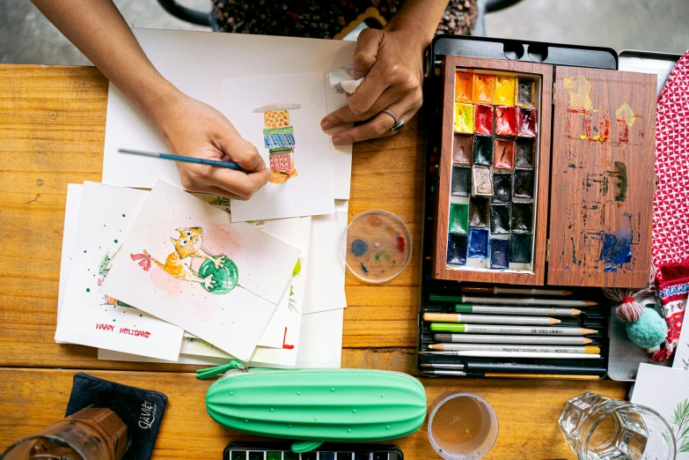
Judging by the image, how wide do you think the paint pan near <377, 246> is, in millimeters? 65 mm
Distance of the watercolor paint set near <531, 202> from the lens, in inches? 23.5 in
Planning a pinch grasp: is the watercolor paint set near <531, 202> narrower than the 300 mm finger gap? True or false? True
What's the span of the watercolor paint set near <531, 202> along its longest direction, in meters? 0.300 m
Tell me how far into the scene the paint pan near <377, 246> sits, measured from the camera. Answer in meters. 0.621 m
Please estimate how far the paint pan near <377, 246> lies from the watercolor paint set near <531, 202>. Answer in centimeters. 14.6 cm
